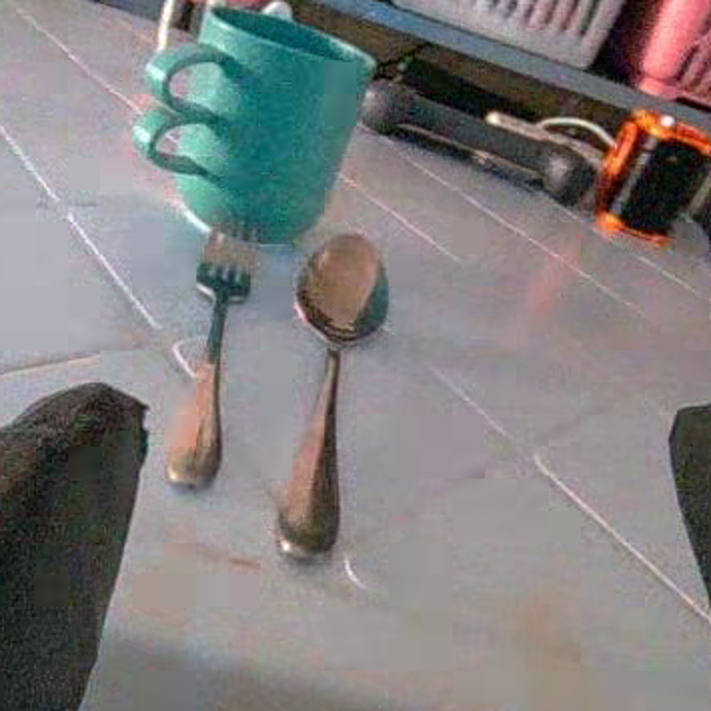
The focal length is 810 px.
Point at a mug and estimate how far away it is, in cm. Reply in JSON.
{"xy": [269, 113], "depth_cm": 34.3}
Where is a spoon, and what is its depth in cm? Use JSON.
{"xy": [339, 301], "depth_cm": 33.2}
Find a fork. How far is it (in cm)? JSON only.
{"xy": [225, 277], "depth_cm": 34.2}
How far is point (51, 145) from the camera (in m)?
0.421
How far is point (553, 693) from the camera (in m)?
0.206
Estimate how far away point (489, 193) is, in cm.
62.5
